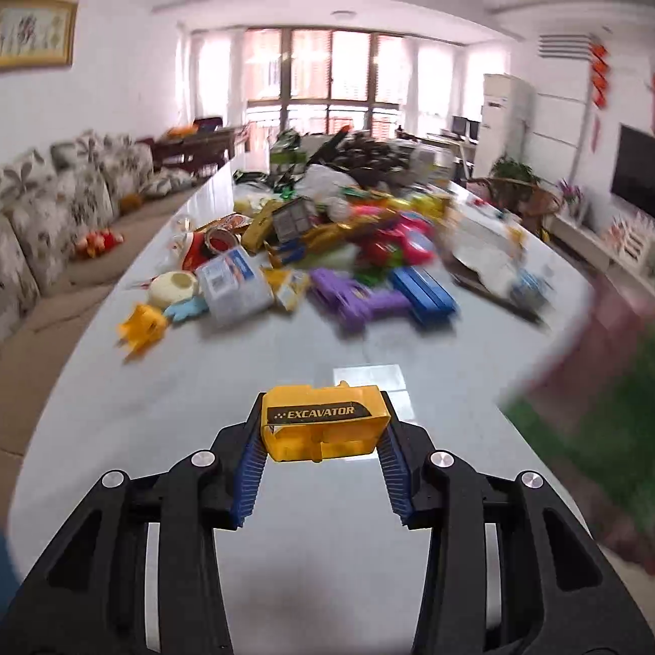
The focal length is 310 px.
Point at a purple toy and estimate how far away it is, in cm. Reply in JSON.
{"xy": [342, 297], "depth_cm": 30.6}
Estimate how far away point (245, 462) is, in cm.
7.6
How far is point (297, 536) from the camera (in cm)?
15.8
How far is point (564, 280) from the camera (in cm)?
43.0
